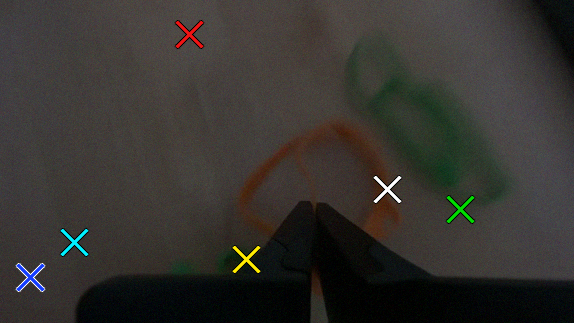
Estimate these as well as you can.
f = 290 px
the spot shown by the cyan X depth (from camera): 115 millimetres
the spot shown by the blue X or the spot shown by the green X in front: the spot shown by the blue X
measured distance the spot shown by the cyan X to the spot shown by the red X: 104 millimetres
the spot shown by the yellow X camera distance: 120 millimetres
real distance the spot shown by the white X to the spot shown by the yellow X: 69 millimetres
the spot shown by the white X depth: 133 millimetres
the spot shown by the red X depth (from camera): 139 millimetres
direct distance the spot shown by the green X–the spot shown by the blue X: 183 millimetres
